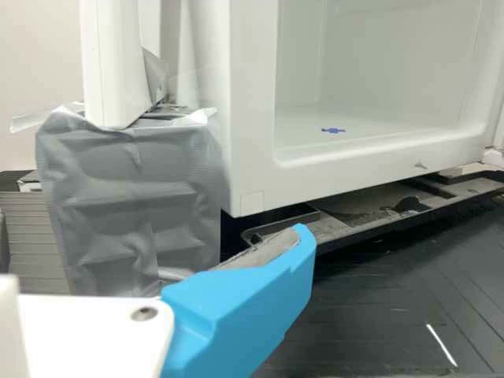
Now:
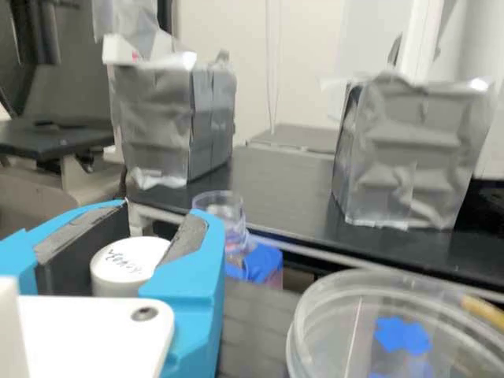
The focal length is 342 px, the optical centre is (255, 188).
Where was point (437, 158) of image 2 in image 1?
[174, 213]
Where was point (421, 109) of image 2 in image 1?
[131, 157]
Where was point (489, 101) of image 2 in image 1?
[214, 134]
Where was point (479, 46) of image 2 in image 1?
[206, 62]
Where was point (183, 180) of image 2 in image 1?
out of view
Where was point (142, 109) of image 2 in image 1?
out of view
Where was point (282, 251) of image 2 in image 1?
out of view
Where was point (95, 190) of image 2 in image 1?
out of view
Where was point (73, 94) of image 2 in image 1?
out of view
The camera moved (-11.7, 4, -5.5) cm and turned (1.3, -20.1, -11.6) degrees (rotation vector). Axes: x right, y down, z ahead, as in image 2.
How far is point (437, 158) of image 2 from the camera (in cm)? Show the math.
Match in image 1: (174, 213)
Lens distortion: small
With the camera's turn undone = (174, 213) rotated by (-1.3, 20.1, 11.6) degrees = (291, 216)
Shift in x = 291 - 437 = -146 px
Pixels from centre = 291 - 255 = 36 px
Depth = (focal length * move right - pixels from centre * move ahead) / shift = (342 * (-11.7) - 36 * (-5.5)) / (-146) = (-4001.4 - (-198)) / (-146) = -3803.4 / (-146) = 26.1 cm
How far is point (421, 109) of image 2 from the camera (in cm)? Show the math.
Match in image 1: (131, 157)
Lens distortion: small
With the camera's turn undone = (131, 157) rotated by (-1.3, 20.1, 11.6) degrees = (263, 155)
Shift in x = 263 - 421 = -158 px
Pixels from centre = 263 - 255 = 8 px
Depth = (focal length * move right - pixels from centre * move ahead) / shift = (342 * (-11.7) - 8 * (-5.5)) / (-158) = (-4001.4 - (-44)) / (-158) = -3957.4 / (-158) = 25.0 cm
